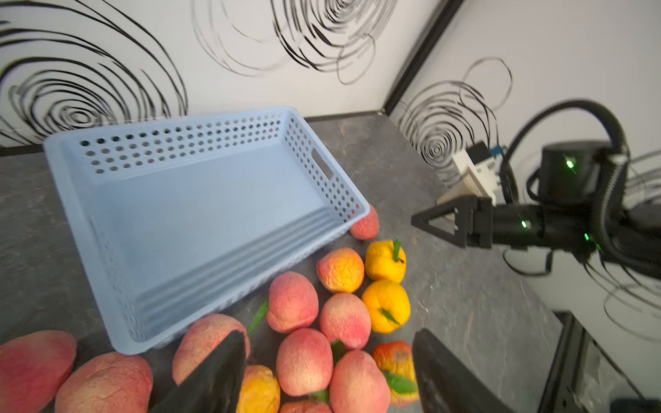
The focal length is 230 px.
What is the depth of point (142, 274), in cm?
28.8
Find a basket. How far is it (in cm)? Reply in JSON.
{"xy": [200, 202], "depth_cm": 36.4}
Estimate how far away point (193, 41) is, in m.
0.370
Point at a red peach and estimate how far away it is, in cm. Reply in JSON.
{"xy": [304, 362], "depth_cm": 24.9}
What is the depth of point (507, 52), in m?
0.546
